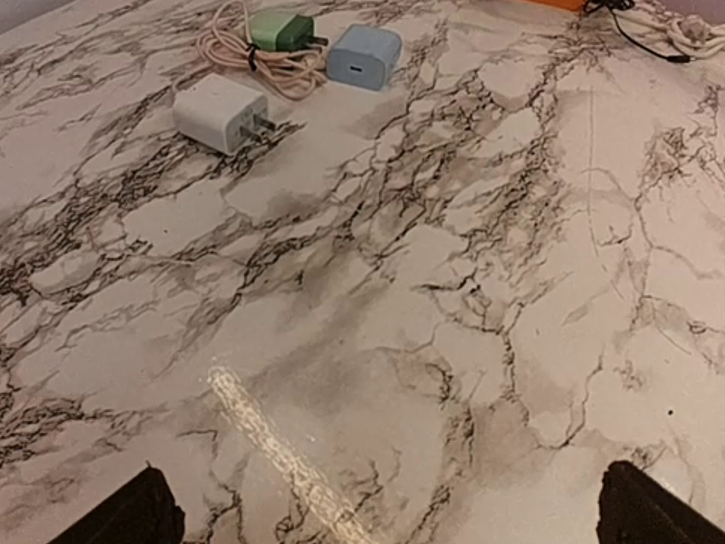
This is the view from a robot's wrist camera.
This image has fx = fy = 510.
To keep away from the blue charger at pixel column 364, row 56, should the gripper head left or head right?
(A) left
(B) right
(B)
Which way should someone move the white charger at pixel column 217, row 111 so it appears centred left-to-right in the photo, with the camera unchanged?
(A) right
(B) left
(A)
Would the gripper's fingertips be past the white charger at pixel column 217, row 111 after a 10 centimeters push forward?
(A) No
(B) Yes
(A)
